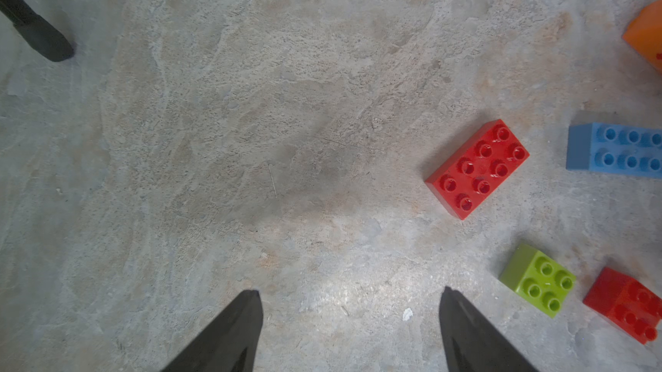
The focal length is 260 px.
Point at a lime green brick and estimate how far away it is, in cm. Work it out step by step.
Location: (534, 277)
Opposite edges: (524, 299), (552, 259)
Span in the image = √((552 - 524)² + (299 - 259)²) = 49 px
True span ≈ 3.1 cm
Depth = focal length · true span / span in the image = 260 · 3.1 / 49 = 16.4 cm
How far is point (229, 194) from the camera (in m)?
0.18
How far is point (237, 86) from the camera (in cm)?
18.6
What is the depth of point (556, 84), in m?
0.19
